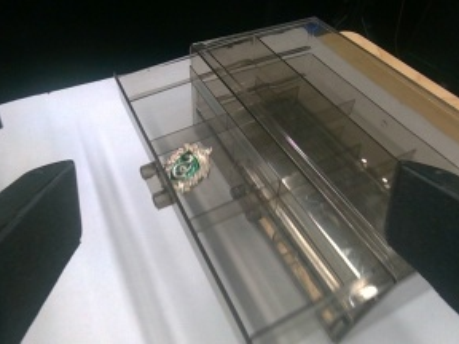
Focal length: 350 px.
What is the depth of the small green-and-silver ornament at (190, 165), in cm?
25.1
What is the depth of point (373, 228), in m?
0.175
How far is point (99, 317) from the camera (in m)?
0.249
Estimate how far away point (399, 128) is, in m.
0.267
